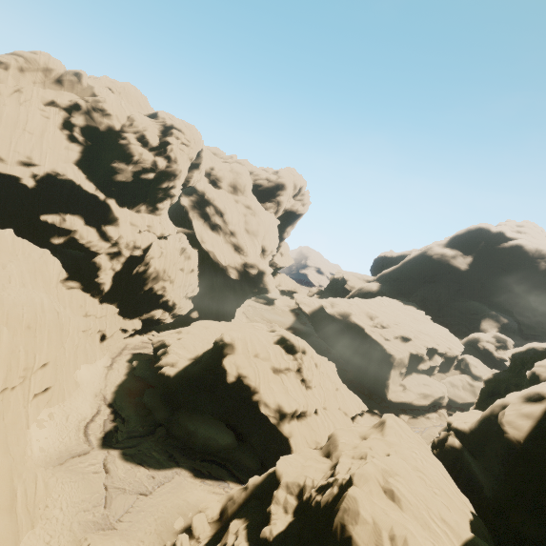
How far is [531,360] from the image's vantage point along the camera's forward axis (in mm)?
35405

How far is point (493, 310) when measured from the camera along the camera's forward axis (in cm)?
7993

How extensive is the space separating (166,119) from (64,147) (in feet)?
59.5

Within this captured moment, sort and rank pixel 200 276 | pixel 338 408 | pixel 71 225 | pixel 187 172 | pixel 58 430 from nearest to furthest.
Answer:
pixel 58 430, pixel 338 408, pixel 71 225, pixel 187 172, pixel 200 276

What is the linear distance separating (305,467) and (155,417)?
60.0 feet

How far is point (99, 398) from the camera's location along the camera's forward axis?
34061mm

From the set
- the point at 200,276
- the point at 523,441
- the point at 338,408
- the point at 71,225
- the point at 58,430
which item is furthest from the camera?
the point at 200,276

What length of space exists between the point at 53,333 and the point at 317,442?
2871cm

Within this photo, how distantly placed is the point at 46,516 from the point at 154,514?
7080mm

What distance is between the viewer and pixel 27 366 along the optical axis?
26.3 meters

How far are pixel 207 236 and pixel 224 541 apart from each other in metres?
56.7

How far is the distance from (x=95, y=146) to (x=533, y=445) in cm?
6347

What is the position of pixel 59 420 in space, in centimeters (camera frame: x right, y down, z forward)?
(-2041, 1408, 2877)

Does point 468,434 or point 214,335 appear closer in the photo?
point 468,434

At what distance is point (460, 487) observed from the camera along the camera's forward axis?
84.9 feet

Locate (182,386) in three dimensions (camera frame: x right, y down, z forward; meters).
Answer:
(-10.06, 12.49, 33.56)

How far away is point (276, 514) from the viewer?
62.7 ft

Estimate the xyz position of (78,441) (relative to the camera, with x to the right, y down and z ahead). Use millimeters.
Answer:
(-17569, 15185, 27250)

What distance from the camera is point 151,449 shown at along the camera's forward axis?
2897cm

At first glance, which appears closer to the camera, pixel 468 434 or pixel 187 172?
pixel 468 434

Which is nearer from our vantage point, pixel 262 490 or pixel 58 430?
pixel 262 490

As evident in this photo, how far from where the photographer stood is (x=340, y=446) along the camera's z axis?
2341cm

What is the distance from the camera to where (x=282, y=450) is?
30271 millimetres
